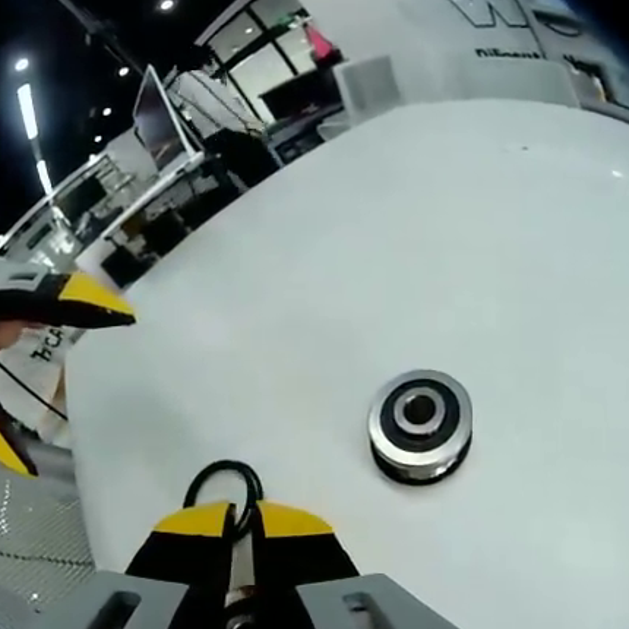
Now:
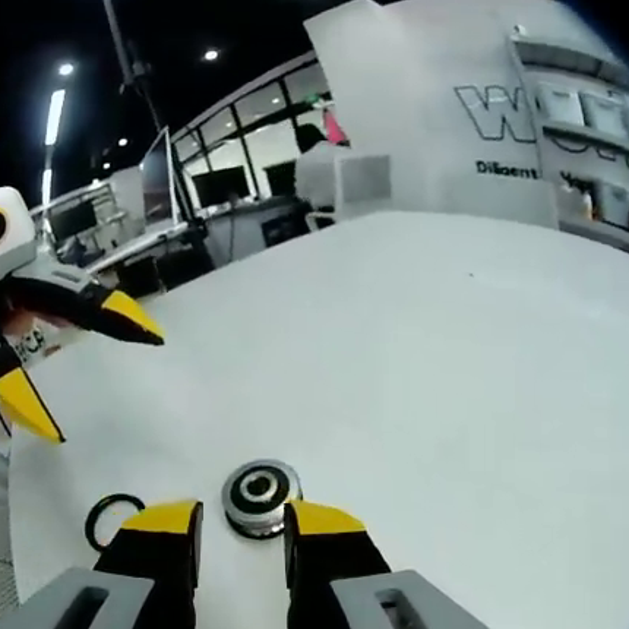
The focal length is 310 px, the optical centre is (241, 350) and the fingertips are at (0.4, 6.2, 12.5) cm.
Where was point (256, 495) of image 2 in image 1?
[418, 424]
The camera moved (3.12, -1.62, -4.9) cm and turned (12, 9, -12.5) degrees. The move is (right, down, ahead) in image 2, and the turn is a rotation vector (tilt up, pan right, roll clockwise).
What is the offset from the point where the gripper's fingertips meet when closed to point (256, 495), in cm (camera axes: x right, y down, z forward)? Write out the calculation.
In image 1: (418, 424)
Lens distortion: too large to triangulate
Depth by eye ≈ 14.5 cm
Right of the camera ≈ 0.8 cm
Down from the camera ≈ 7.4 cm
From the fingertips = (right, down, depth) − fingertips = (0.8, 7.4, 14.5) − (0.4, 6.2, 12.5) = (0.4, 1.2, 2.0) cm
Would the fingertips close on that exact spot? no
